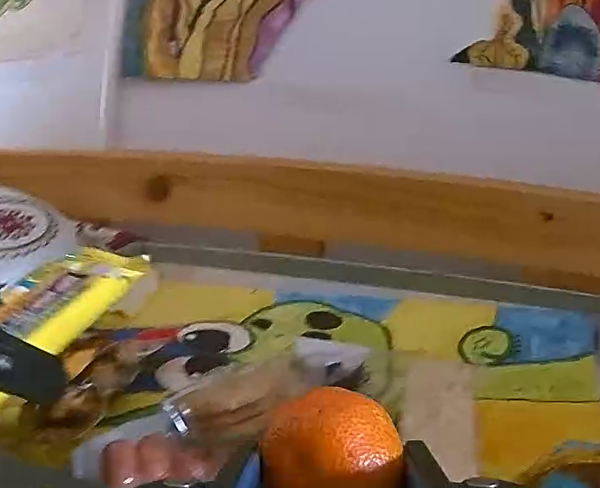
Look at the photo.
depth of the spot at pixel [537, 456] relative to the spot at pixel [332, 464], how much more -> roughly 15.1 centimetres
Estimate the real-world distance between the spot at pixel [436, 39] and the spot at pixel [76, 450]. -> roughly 38.6 centimetres
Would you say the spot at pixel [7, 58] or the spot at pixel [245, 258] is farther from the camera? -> the spot at pixel [7, 58]
